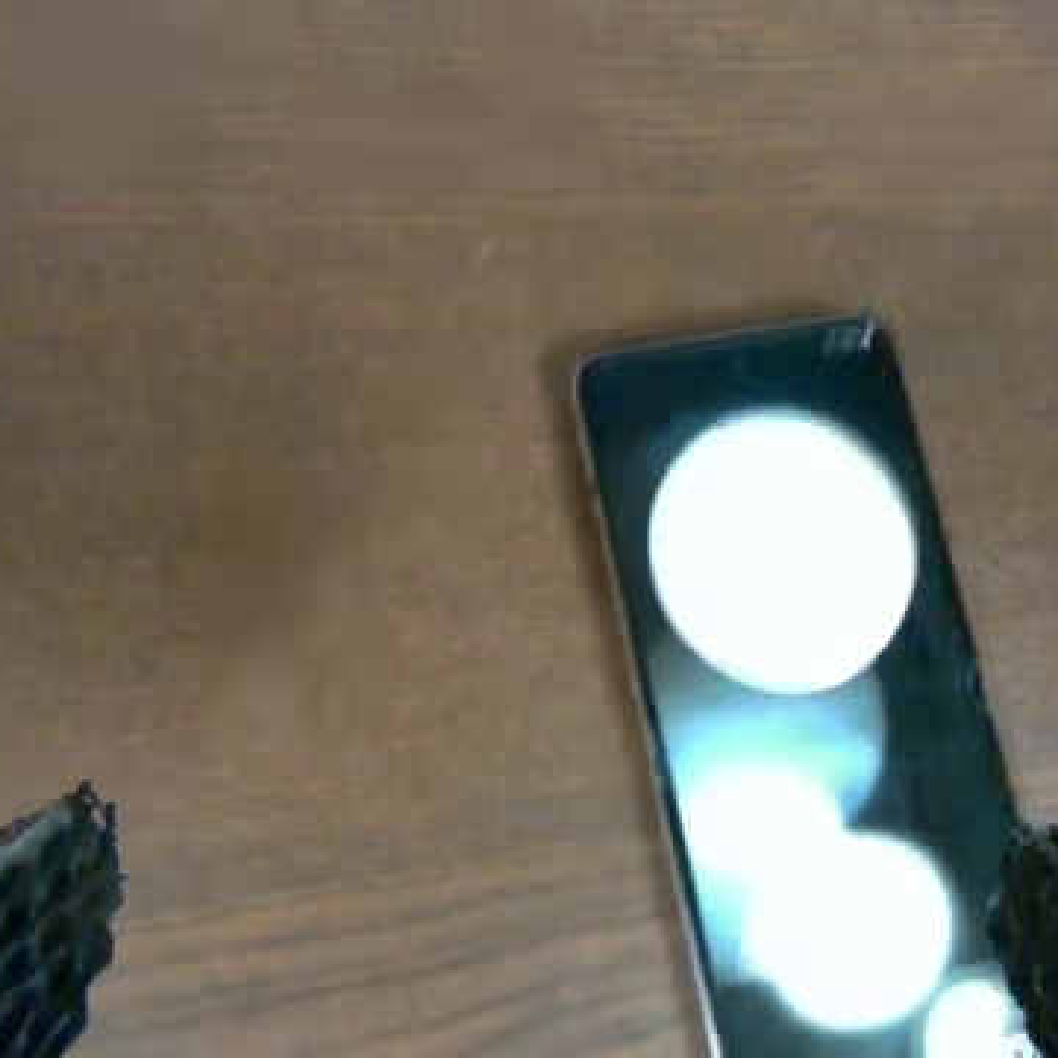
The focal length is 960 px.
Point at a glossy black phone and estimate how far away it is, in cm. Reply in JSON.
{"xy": [797, 677], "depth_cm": 18.9}
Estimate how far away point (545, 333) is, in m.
0.204
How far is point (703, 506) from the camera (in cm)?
19.3
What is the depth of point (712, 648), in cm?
18.8
